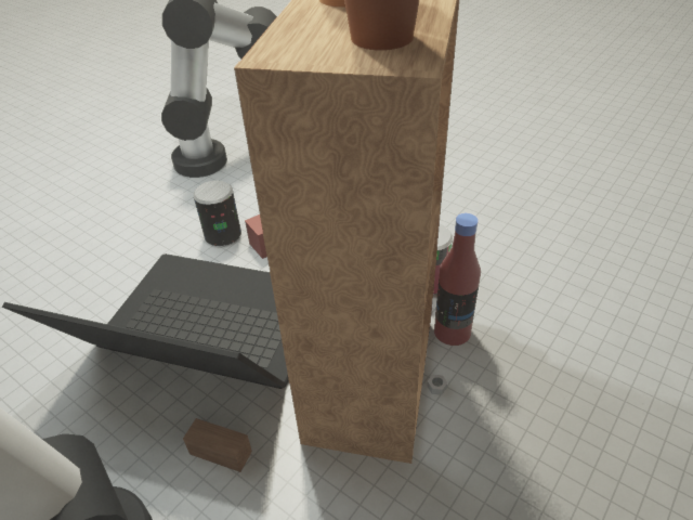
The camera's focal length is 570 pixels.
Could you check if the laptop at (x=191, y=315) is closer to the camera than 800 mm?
no
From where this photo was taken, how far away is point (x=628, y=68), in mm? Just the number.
1634
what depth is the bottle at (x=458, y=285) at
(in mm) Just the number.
819
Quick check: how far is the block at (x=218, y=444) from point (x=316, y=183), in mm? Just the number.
430
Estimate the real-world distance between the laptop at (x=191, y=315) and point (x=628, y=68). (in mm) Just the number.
1420
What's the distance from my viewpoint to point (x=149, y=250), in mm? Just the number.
1113
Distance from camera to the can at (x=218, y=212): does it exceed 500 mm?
yes
